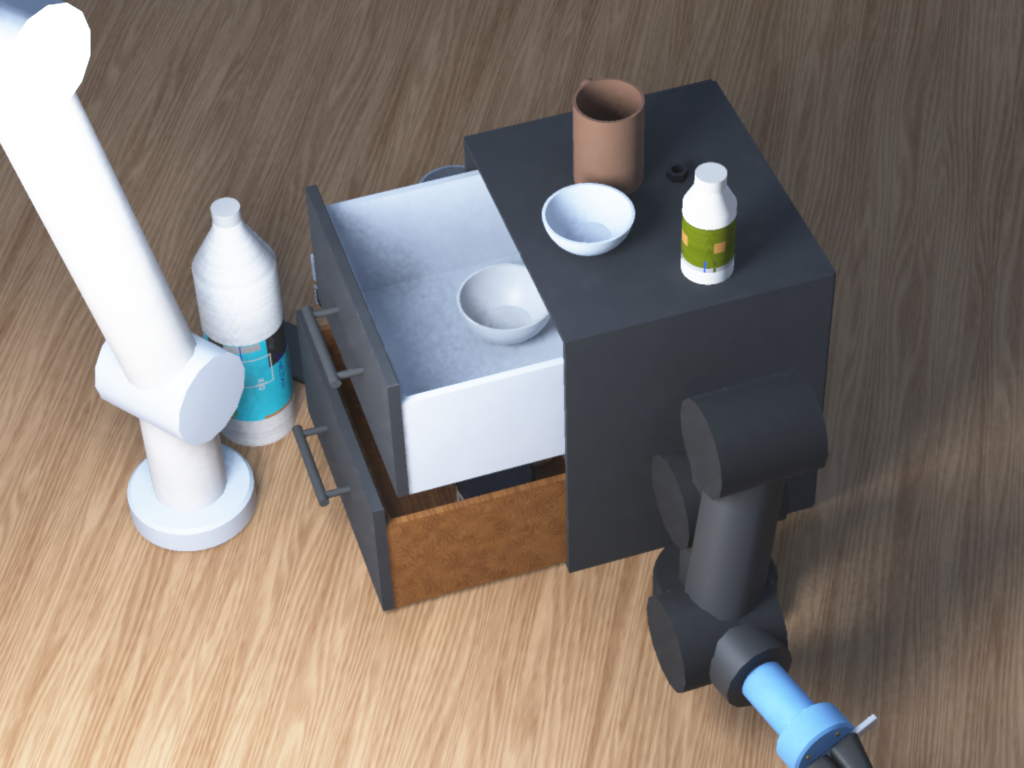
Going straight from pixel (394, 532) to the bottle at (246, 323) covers 0.29 meters.
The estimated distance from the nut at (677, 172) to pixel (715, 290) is 0.18 meters.
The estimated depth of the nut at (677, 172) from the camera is 2.41 meters.
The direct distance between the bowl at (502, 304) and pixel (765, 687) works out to 0.54 meters.
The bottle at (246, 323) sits 2.49 meters from the camera.
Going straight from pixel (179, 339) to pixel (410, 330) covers 0.27 meters.
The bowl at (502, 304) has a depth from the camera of 2.51 meters.
